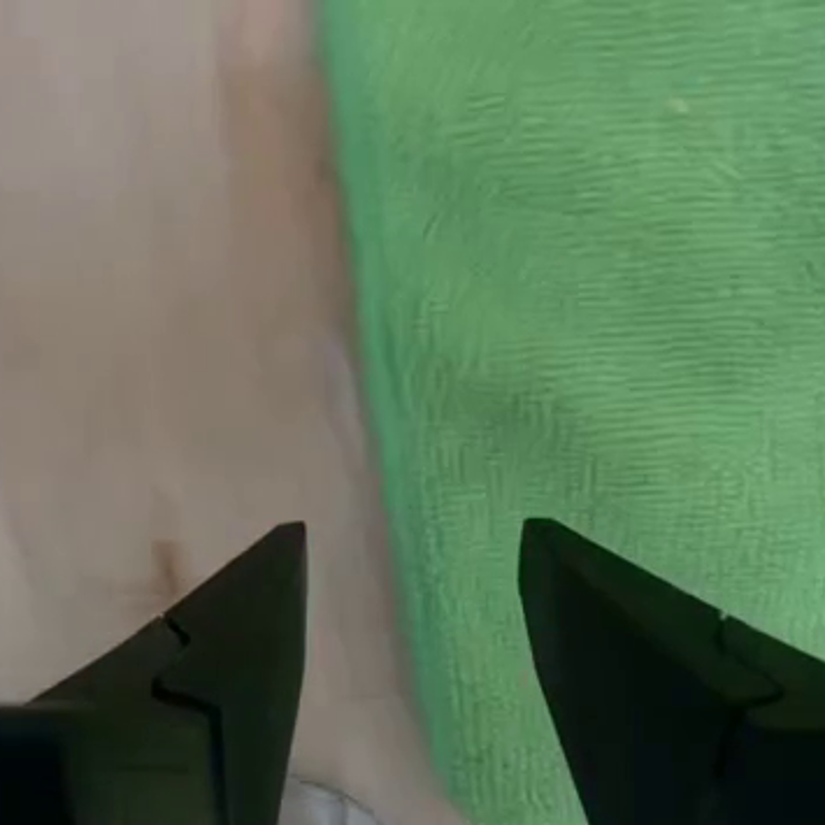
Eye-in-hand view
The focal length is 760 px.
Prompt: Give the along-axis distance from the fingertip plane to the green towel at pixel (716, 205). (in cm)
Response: around 2.5 cm

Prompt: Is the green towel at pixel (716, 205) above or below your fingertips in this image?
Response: above

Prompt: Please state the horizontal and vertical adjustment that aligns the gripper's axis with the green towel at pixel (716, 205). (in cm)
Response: 4.8 cm right, then 4.6 cm up

